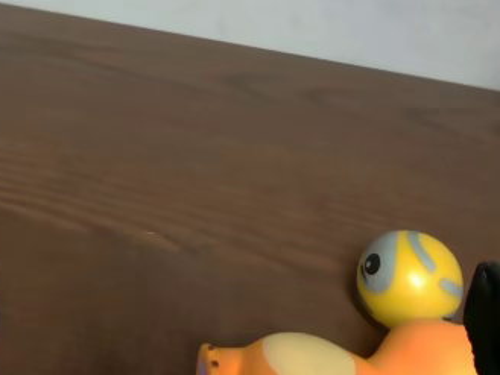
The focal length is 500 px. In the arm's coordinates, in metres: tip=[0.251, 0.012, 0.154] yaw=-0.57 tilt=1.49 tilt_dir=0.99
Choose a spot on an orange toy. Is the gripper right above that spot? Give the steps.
Orange toy: pixel (373, 363)
Going straight down, the gripper lands: below the image
Offset right in the image ≈ 0.088 m
Offset up in the image ≈ 0.069 m
Image right, in the arm's axes = (cos(yaw), sin(yaw)) = (cos(-0.57), sin(-0.57)) = (0.842, -0.540)
Image up, in the arm's axes = (-sin(yaw), cos(yaw)) = (0.540, 0.842)
Move = offset right × image right + offset up × image up = 0.088 × (0.842, -0.540) + 0.069 × (0.540, 0.842) = (0.111, 0.011) m
New position = tip + move = (0.251, 0.012) + (0.111, 0.011) = (0.362, 0.023) m
Distance to move = √(0.111² + 0.011²) = 0.112 m
Lined up (within 0.02 m)? 0.112 ≥ 0.02, so no
